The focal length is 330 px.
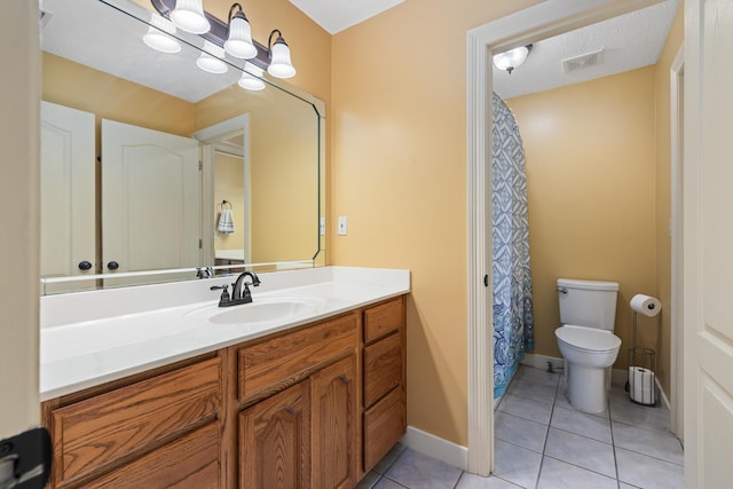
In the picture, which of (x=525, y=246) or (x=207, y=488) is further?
(x=525, y=246)

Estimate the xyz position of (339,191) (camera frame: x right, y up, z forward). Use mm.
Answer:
(-162, 317, 1968)

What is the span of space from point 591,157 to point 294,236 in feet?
7.56

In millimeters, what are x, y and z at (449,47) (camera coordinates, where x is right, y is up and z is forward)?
(400, 948, 1574)

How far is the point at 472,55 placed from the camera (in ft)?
4.88

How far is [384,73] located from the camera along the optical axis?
179 centimetres

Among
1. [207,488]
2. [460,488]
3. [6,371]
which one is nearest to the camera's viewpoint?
[6,371]

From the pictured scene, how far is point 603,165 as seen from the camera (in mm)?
2453

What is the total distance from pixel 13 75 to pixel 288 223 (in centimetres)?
155

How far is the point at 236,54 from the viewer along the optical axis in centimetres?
143

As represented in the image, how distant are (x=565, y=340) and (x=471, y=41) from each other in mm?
1851

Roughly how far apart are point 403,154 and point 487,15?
70cm

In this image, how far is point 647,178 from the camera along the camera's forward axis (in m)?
2.31

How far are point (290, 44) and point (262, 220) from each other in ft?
3.10

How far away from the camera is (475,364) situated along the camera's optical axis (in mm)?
1507

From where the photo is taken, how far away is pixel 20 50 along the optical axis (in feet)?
0.89

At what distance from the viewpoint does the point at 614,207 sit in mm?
2420

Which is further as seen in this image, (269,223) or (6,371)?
(269,223)

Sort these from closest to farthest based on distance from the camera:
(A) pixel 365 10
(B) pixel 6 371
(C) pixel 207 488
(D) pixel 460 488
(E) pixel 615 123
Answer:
(B) pixel 6 371 < (C) pixel 207 488 < (D) pixel 460 488 < (A) pixel 365 10 < (E) pixel 615 123

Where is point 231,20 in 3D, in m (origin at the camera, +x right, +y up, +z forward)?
(-0.57, 0.95, 1.39)

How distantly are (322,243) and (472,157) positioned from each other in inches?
37.8

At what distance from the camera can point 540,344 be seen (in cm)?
273

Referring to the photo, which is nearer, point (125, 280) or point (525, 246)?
point (125, 280)
